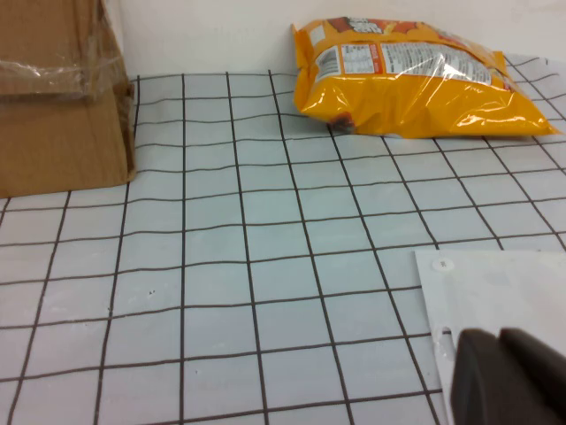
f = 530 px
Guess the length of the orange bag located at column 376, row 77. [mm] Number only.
223
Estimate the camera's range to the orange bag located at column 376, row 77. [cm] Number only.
49.3
